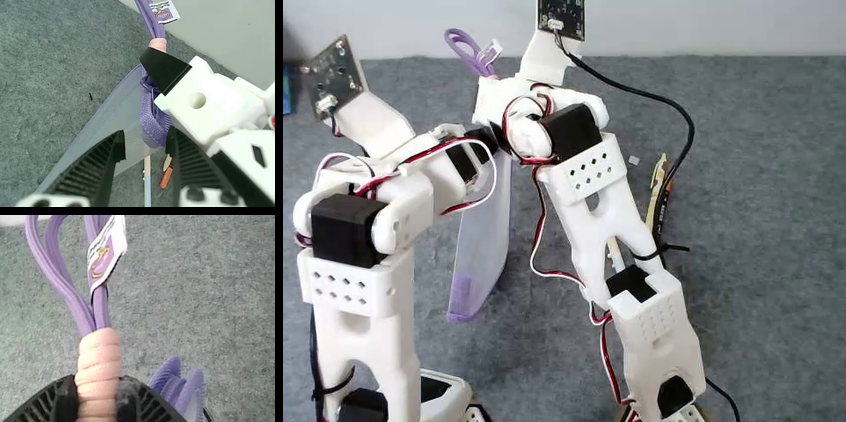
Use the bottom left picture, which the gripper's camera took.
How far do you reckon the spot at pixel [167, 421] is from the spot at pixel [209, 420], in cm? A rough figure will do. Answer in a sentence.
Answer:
The distance is about 19 cm.
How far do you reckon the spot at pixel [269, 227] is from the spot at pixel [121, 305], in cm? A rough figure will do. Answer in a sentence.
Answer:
The distance is about 15 cm.
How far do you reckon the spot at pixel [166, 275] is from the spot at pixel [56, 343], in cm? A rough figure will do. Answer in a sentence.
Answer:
The distance is about 13 cm.
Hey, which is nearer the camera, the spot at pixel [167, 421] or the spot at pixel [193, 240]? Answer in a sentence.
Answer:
The nearer one is the spot at pixel [167, 421].
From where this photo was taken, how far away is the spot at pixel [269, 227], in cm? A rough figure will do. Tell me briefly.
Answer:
About 31 cm from the camera.
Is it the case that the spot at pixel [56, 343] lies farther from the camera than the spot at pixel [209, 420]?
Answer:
Yes
